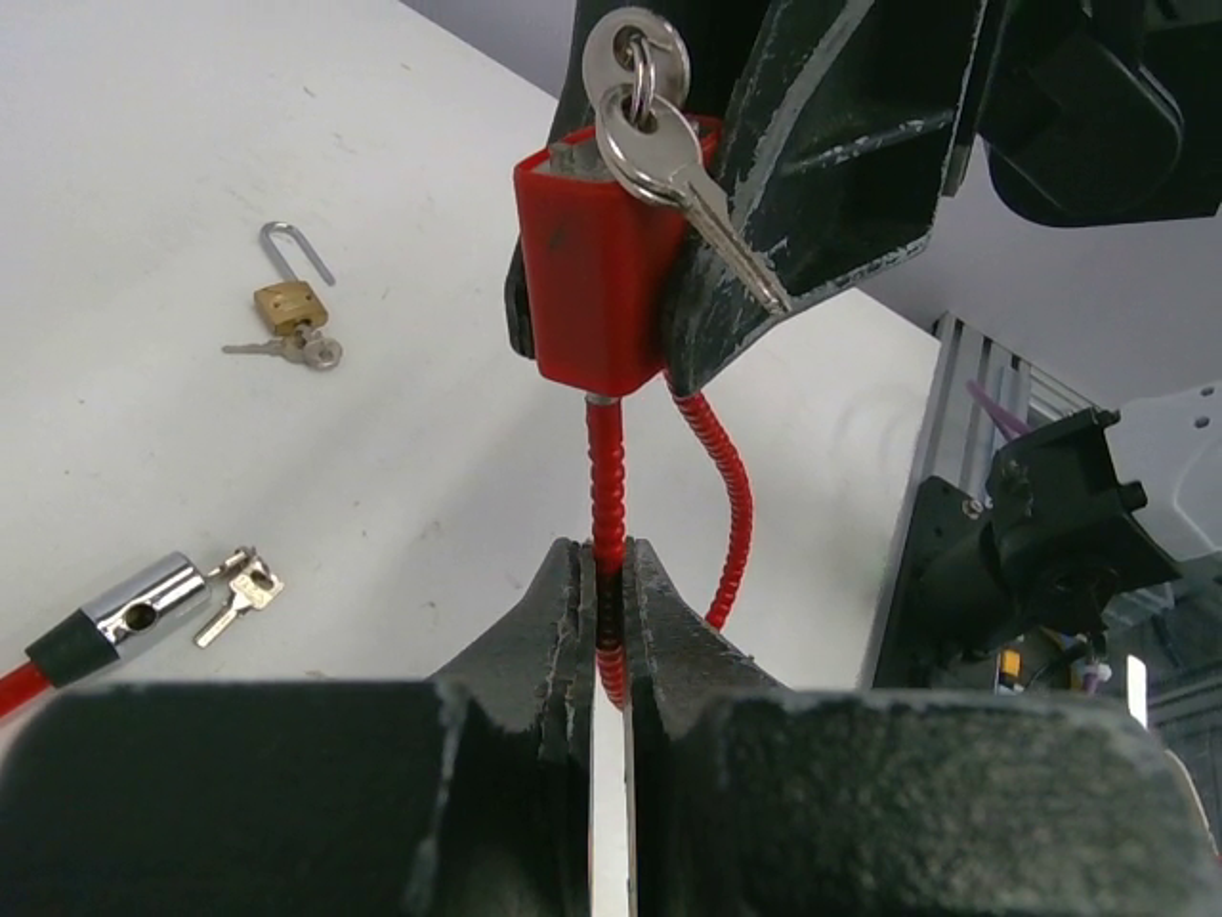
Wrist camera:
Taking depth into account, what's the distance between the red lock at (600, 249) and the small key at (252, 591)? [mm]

286 millimetres

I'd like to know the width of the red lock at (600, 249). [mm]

20 millimetres

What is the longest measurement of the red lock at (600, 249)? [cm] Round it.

4 centimetres

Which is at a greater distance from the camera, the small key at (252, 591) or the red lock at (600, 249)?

the small key

